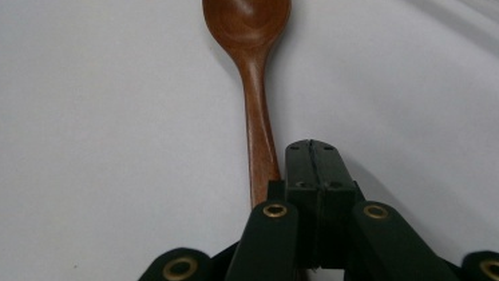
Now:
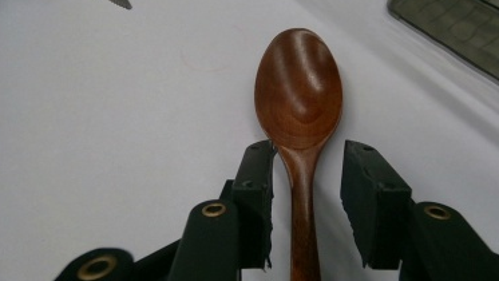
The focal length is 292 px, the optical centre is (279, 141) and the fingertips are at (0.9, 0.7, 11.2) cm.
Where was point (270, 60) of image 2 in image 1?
out of view
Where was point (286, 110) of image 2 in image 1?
[238, 19]
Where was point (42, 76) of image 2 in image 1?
out of view
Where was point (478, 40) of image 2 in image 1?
out of view
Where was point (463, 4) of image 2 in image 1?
out of view
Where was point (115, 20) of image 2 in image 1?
out of view
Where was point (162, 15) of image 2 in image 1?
out of view
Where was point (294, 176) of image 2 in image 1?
[247, 72]
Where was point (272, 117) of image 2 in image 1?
[222, 26]
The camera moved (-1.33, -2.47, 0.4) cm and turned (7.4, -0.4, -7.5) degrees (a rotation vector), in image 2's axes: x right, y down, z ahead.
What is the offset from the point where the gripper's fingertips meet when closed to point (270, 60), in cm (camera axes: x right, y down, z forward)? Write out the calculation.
In image 1: out of view, so can't triangulate
Depth ≈ 13.5 cm
Right of the camera = (x - centre x) * depth / focal length = (270 - 279) * 13.5 / 292 = -0.4 cm
Down from the camera = (y - centre y) * depth / focal length = (60 - 141) * 13.5 / 292 = -3.7 cm
Offset = (right, down, depth) - fingertips = (-0.4, -3.7, 13.5) - (0.9, 0.7, 11.2) = (-1.3, -4.4, 2.3) cm
Is that point where the fingertips would close? no
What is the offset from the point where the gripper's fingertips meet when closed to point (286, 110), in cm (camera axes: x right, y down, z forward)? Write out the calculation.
In image 1: (238, 19)
Lens distortion: small
With the camera's turn undone = (238, 19) rotated by (-7.4, 0.4, 7.5) degrees = (255, 57)
Disparity in y = 57 - 110 = -53 px
Pixels from centre = 57 - 141 = -84 px
Depth = (focal length * move down - pixels from centre * move ahead) / disparity = (292 * (-2.47) - (-84) * 0.4) / (-53) = (-721.24 - (-33.6)) / (-53) = -687.64 / (-53) = 13.0 cm
Right of the camera = (x - centre x) * depth / focal length = (286 - 279) * 13.0 / 292 = 0.3 cm
Down from the camera = (y - centre y) * depth / focal length = (110 - 141) * 13.0 / 292 = -1.4 cm
Offset = (right, down, depth) - fingertips = (0.3, -1.4, 13.0) - (0.9, 0.7, 11.2) = (-0.6, -2.1, 1.8) cm
Is that point where the fingertips would close? no
